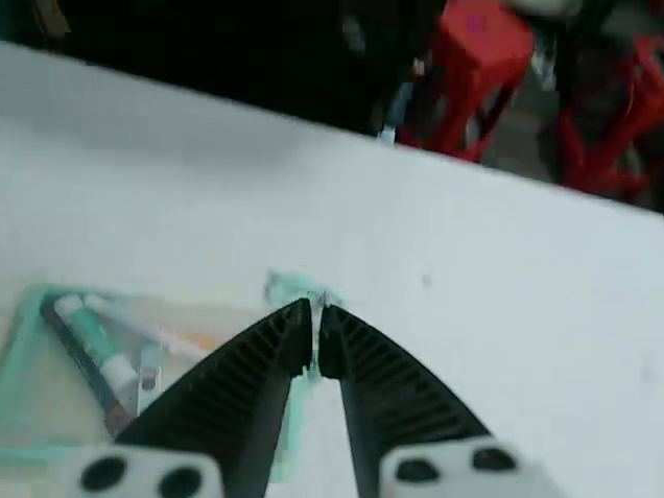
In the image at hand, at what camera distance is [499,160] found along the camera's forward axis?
1.65m

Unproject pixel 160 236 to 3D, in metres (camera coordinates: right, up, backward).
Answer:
(-0.154, 0.011, -0.427)

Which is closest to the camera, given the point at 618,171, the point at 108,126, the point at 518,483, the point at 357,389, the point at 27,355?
the point at 518,483

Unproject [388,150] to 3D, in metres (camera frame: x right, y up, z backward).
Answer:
(0.066, 0.113, -0.540)

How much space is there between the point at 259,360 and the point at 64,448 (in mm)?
301

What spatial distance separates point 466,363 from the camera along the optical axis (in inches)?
16.74

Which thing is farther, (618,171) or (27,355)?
(618,171)

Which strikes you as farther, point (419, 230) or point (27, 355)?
point (419, 230)

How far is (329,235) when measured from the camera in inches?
18.31

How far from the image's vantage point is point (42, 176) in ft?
1.43

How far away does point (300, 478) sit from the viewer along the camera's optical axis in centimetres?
35.0

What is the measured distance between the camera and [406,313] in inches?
17.30

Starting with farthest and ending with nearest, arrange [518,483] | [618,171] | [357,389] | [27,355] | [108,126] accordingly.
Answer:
[618,171], [108,126], [27,355], [357,389], [518,483]

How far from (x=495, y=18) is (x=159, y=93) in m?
1.14

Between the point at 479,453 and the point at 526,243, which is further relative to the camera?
the point at 526,243

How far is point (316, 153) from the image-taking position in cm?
51.4

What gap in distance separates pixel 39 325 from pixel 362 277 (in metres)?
0.27

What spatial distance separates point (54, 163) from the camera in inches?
17.47

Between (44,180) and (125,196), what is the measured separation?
7.1 centimetres

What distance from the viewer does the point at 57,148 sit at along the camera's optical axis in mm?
452

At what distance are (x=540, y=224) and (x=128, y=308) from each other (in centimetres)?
43.1

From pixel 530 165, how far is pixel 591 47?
0.60 m

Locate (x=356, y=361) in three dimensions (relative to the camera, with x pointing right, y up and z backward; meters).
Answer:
(0.006, -0.026, -0.107)
